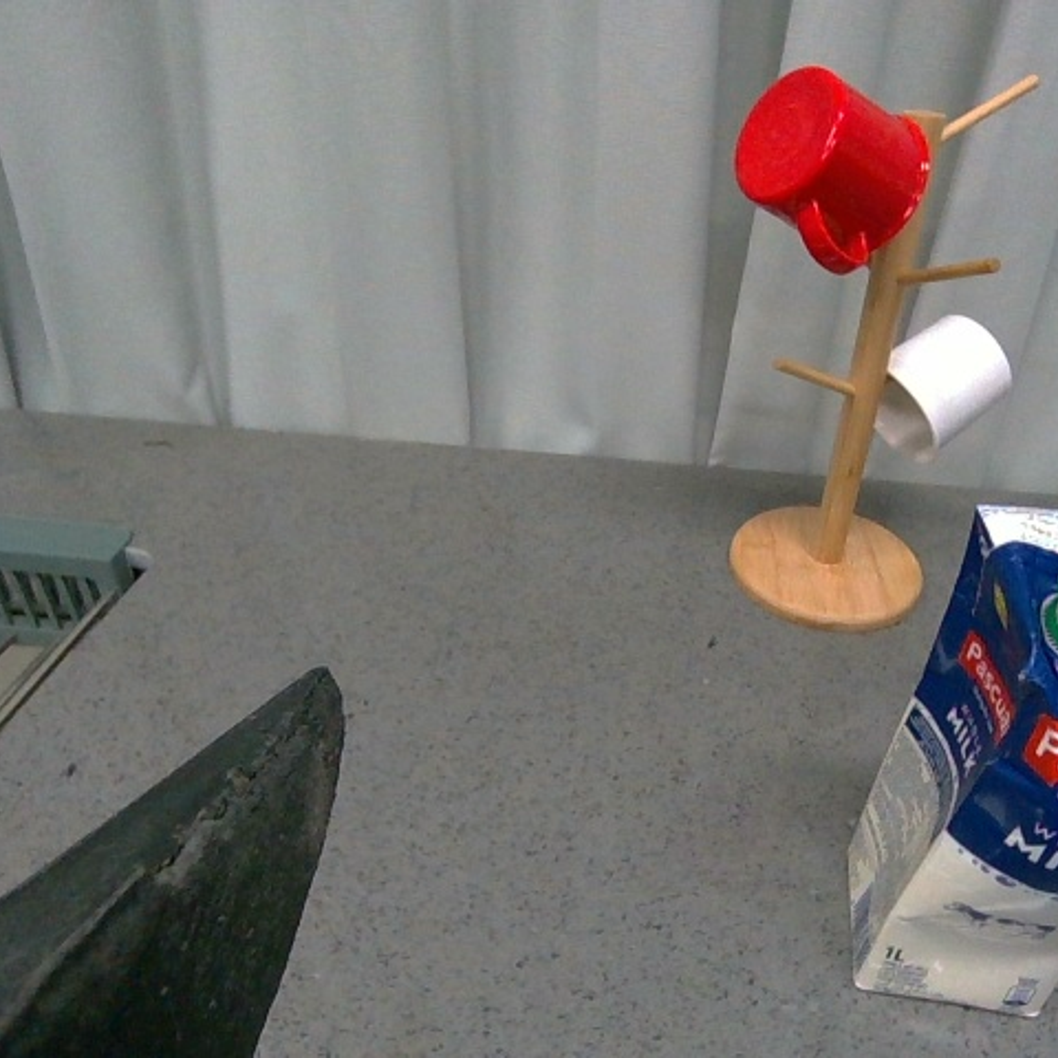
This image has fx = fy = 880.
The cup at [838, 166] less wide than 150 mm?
Yes
